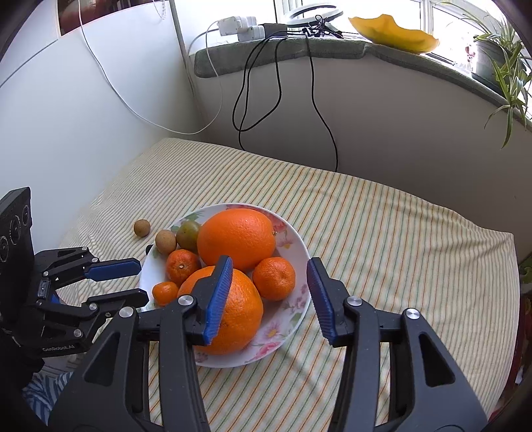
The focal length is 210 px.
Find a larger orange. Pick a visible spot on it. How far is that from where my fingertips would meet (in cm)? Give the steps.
Where the fingertips would meet: at (269, 266), depth ≈ 12.9 cm
Larger orange: at (241, 234), depth ≈ 16.8 cm
Forward = object depth - fingertip depth = 16.8 - 12.9 = 3.9 cm
Right of the fingertips ≈ -2.3 cm
Down from the fingertips ≈ -1.6 cm
Straight-line distance = √(forward² + right² + down²) = √(3.9² + (-2.3)² + (-1.6)²) = 4.8 cm
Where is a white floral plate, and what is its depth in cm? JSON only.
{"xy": [283, 317], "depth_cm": 15.6}
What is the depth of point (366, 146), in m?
0.376
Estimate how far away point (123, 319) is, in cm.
5.6
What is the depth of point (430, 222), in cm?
21.3
